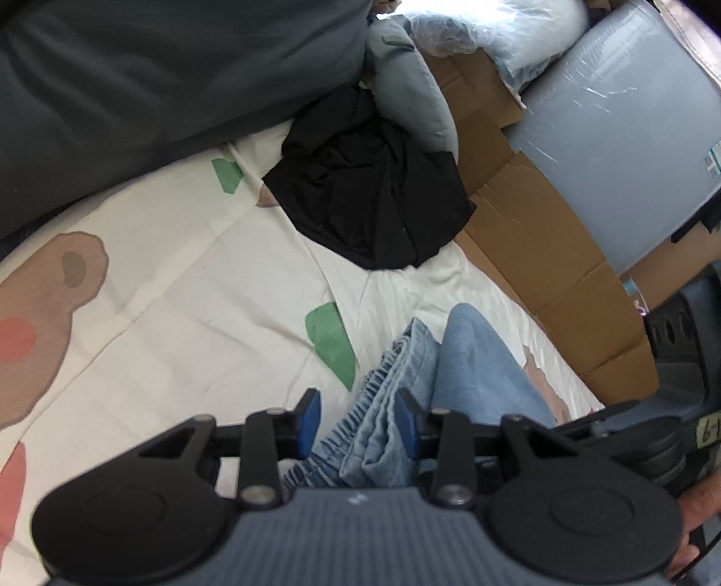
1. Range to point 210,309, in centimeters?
That's 22.3 centimeters.
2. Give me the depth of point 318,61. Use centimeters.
27.0 centimeters, roughly.
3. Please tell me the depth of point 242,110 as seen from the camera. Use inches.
I'd estimate 10.5 inches.
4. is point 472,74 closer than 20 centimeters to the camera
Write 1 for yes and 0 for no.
0
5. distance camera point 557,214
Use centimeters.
Somewhere near 54.1 centimeters.
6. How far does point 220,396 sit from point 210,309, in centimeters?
Approximately 6.3 centimeters.
